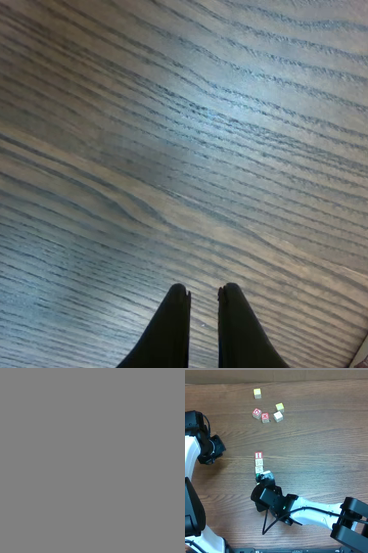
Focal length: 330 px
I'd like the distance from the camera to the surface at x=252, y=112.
145 mm
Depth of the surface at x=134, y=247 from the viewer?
154 mm
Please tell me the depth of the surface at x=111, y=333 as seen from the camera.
165 mm
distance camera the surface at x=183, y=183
149 mm
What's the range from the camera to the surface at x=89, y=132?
138 mm
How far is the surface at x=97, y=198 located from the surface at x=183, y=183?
38 mm
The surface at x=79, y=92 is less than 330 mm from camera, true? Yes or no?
yes
